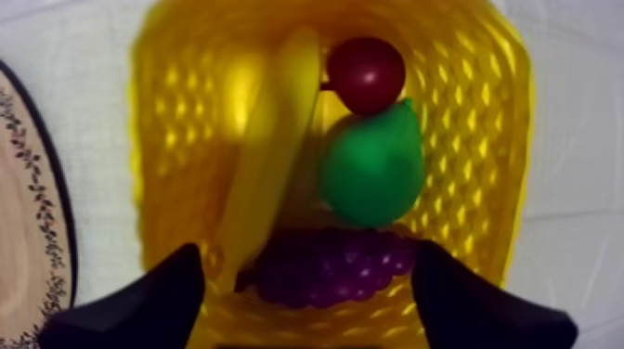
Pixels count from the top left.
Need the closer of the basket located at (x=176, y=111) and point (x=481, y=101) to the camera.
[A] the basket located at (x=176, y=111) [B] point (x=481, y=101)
A
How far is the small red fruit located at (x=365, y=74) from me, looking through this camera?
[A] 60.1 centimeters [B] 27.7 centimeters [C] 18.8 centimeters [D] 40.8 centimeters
C
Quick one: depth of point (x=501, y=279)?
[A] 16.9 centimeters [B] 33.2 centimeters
A
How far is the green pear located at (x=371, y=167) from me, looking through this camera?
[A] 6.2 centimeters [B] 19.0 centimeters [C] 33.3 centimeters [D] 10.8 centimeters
B
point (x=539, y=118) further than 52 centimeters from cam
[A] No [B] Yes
A
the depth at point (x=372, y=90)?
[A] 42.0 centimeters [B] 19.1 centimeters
B
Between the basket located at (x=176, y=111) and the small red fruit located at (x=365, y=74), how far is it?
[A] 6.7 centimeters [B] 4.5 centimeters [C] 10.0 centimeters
C
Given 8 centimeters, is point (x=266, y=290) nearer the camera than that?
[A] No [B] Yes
A
